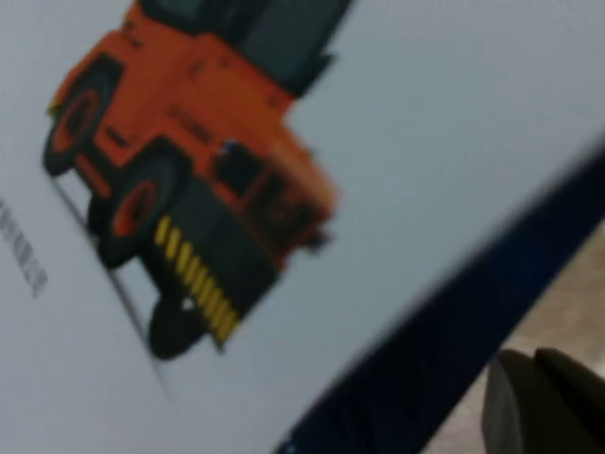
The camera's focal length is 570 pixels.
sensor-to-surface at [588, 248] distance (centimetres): 14.3
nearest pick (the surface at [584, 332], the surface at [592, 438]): surface at [592, 438]
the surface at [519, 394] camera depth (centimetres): 9.5
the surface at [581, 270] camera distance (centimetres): 14.4
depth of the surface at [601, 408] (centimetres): 9.1
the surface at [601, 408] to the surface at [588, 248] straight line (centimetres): 6.3
